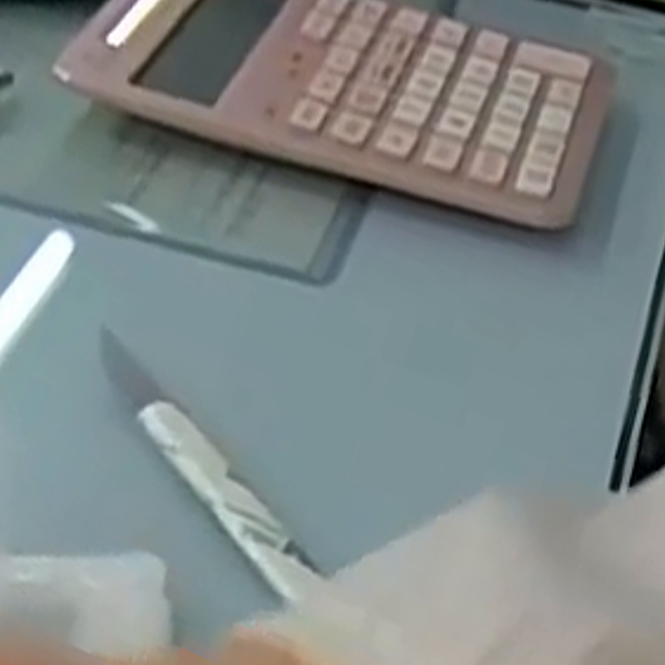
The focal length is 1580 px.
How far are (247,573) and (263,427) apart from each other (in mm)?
116

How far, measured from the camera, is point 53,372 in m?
0.467

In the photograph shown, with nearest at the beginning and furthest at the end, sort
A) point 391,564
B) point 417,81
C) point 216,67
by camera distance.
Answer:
1. point 391,564
2. point 417,81
3. point 216,67

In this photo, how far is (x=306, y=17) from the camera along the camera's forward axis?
55.7cm

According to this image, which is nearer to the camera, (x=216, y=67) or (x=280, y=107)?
(x=280, y=107)

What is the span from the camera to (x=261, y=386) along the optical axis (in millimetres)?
494

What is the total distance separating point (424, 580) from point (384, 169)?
24.2cm

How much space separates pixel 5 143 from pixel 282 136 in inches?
3.59

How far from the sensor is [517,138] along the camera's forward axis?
513 mm

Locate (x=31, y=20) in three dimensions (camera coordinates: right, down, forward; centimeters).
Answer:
(-11.3, -11.7, 58.2)

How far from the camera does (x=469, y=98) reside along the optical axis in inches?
20.84

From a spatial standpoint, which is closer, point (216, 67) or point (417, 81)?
point (417, 81)

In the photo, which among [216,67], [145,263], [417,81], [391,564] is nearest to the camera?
[391,564]

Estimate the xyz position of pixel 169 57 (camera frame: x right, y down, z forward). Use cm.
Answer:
(-6.2, -10.4, 59.0)

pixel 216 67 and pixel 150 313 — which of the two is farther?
pixel 216 67

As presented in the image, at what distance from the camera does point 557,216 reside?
49.4 centimetres

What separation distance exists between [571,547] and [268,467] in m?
0.220

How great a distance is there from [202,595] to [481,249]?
153mm

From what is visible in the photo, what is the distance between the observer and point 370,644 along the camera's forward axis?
270mm

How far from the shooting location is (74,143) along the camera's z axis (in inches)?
20.31

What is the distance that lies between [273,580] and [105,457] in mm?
79

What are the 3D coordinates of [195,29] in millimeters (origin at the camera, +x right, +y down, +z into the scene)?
(-52, -114, 588)

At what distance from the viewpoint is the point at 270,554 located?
382mm
